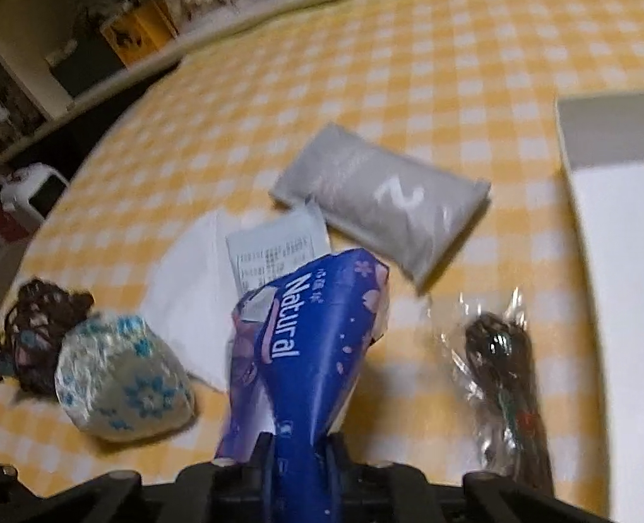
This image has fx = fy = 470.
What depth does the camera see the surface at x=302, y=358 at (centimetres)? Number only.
12.9
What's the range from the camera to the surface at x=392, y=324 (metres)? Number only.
0.246
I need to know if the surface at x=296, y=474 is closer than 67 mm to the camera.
No
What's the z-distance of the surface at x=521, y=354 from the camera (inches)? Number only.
7.5
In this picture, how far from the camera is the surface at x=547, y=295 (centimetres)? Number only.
22.0
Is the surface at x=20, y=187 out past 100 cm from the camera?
No
